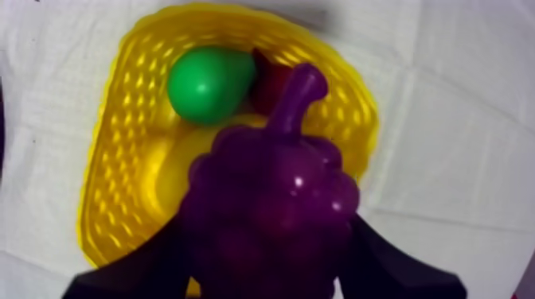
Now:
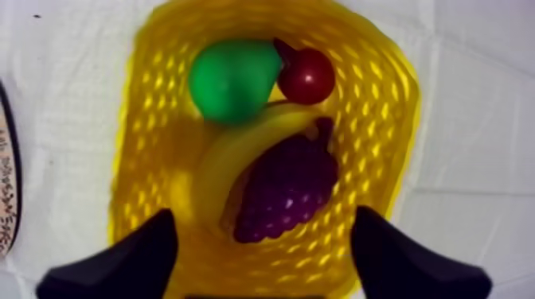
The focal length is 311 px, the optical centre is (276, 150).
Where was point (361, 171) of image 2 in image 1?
hidden
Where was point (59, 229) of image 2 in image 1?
[33, 205]
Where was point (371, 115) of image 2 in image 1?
[335, 135]
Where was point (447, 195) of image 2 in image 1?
[406, 218]
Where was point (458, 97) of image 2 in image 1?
[427, 126]
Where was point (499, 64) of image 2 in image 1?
[474, 99]
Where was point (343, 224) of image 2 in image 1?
hidden
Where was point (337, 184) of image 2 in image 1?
hidden
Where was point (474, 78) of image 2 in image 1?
[446, 110]
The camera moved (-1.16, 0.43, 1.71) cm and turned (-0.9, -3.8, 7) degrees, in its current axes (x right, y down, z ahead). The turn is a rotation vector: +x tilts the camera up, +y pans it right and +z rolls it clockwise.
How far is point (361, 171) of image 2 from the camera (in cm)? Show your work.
Match in image 1: hidden, so can't triangulate
Estimated depth ≈ 23.3 cm
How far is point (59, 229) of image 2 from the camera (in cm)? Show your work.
Match in image 1: (33, 205)
Lens distortion: too large to triangulate
Estimated depth ≈ 25.9 cm
